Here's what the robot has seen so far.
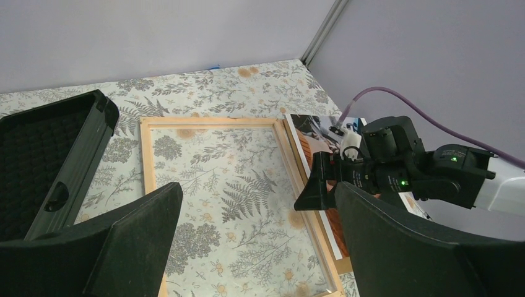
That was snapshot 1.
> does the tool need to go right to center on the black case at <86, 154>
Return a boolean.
False
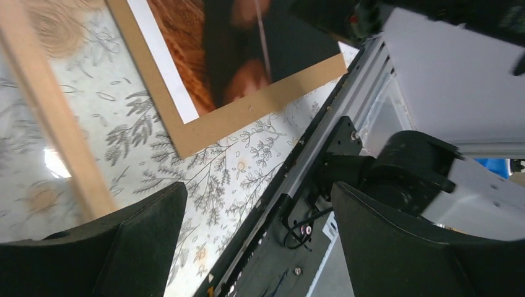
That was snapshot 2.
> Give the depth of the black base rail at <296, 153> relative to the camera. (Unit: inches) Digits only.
13.8
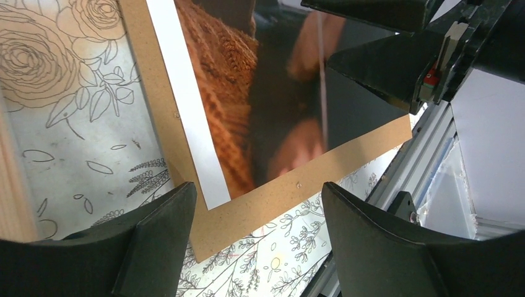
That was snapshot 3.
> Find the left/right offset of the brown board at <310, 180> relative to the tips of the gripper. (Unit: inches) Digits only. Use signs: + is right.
+1.6
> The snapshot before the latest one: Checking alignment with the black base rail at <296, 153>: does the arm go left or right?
right
